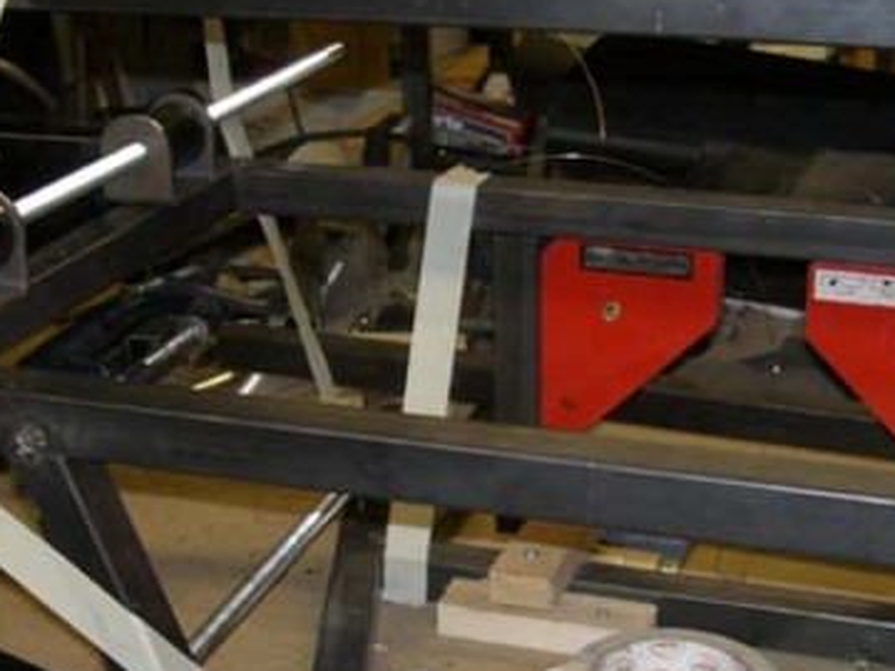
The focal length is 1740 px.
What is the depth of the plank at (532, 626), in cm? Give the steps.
Endpoints: (441, 595), (656, 625)
Real span ~ 11.3 cm
Span in pixels = sqrt((656 - 441)**2 + (625 - 595)**2) = 217 px
Depth = focal length * real span / span in pixels = 1740 * 11.3 / 217 = 90.6 cm
